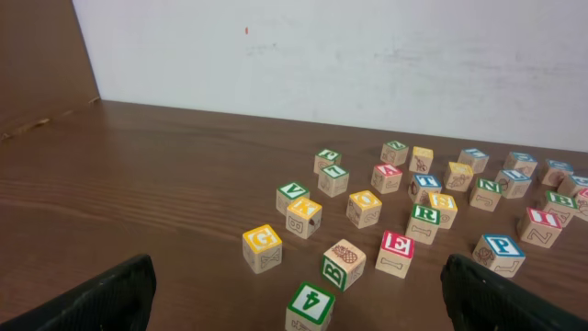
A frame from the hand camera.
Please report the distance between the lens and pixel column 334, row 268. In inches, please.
10.8 inches

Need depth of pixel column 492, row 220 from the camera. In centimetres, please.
38.0 centimetres

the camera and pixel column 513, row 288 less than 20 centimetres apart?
Yes

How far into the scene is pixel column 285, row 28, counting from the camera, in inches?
21.5 inches

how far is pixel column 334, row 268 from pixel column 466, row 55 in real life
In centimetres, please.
45.9 centimetres

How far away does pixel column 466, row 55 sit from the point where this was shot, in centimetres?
51.9 centimetres

